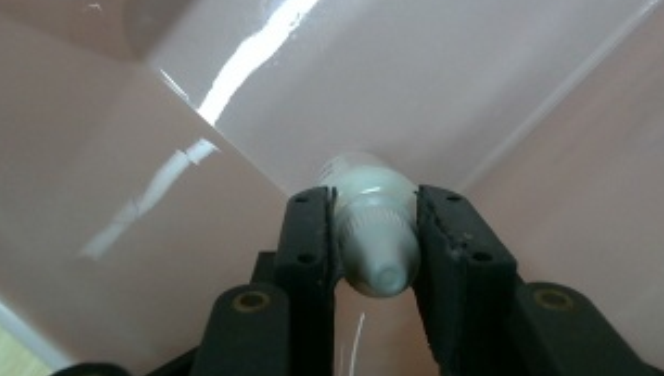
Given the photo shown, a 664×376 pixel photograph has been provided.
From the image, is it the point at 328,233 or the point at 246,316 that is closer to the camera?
the point at 246,316

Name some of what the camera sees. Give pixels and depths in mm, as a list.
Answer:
- pink box (571, 83): 171 mm
- pale tube (374, 229): 95 mm

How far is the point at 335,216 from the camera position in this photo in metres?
0.106

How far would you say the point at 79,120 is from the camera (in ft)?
0.376

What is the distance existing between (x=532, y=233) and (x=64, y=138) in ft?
0.525

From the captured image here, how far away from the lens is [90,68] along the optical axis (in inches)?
5.63

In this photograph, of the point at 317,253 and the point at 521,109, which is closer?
the point at 317,253

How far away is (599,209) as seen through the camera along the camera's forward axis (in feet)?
0.584

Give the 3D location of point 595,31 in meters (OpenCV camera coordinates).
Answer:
(0.094, -0.056, 0.167)

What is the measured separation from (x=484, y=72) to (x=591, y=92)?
0.129 ft

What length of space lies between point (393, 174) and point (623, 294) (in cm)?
12.7

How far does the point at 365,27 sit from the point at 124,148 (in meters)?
0.095

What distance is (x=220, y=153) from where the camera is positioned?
173 mm

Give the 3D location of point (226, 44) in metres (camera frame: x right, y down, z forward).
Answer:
(-0.039, -0.053, 0.176)

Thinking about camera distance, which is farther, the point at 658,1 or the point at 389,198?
the point at 658,1

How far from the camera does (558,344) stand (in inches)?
2.34

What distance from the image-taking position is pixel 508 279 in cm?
7.5

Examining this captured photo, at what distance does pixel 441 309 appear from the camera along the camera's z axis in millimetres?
84
